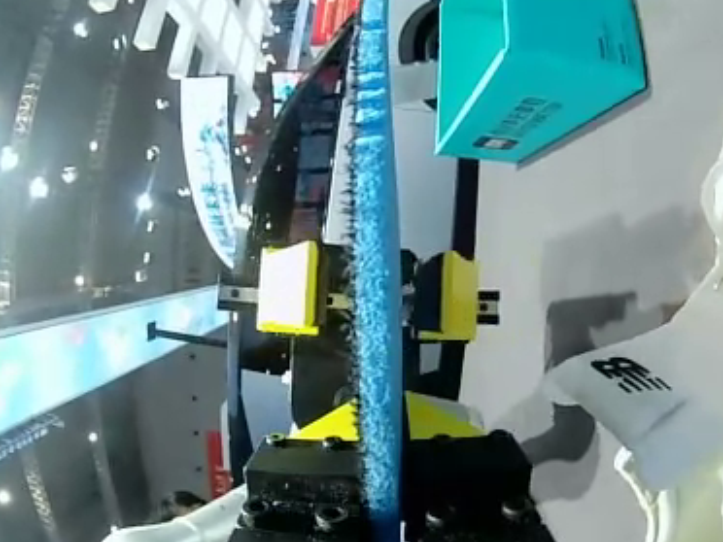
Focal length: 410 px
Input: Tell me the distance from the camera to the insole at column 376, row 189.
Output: 7 centimeters
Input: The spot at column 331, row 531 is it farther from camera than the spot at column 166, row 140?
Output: no
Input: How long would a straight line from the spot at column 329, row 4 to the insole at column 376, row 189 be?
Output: 640 centimeters
